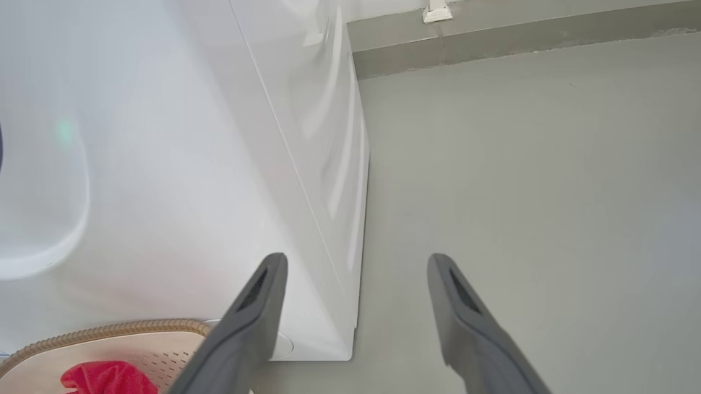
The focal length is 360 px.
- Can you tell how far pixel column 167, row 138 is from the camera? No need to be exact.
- 20 centimeters
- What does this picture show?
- A white appliance that looks like a washing machine stands on a grey floor, with a basket holding something red in front of it and two grey gripper fingers in the foreground.
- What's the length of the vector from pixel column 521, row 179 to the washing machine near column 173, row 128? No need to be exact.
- 56 centimeters
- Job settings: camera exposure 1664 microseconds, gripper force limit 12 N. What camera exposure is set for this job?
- 1664 microseconds
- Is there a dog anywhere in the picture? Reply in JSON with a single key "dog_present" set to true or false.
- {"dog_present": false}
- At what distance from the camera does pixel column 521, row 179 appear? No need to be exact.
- 61 centimeters
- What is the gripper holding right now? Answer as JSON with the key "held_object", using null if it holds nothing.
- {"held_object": null}
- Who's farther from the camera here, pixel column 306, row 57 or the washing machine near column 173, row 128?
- Pixel column 306, row 57
